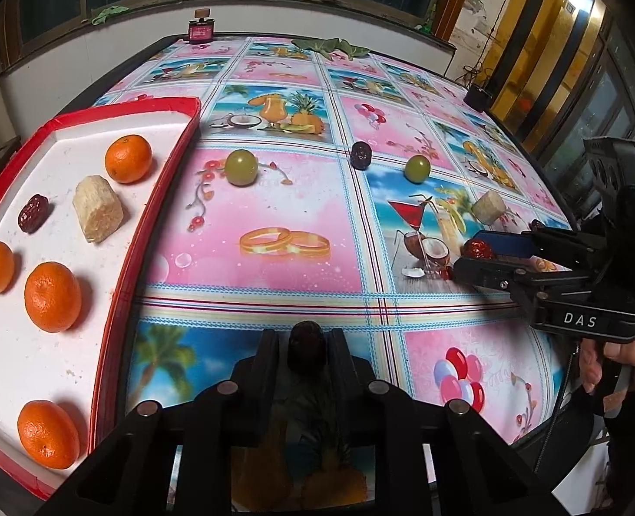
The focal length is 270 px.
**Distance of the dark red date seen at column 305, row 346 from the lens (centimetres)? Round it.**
11 centimetres

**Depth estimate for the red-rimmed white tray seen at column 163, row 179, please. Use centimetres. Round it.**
14 centimetres

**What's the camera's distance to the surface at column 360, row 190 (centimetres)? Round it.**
20 centimetres

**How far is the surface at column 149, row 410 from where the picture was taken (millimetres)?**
58 millimetres

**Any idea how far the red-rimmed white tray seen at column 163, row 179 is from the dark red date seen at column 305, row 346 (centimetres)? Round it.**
13 centimetres

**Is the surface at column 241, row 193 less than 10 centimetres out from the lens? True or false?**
false

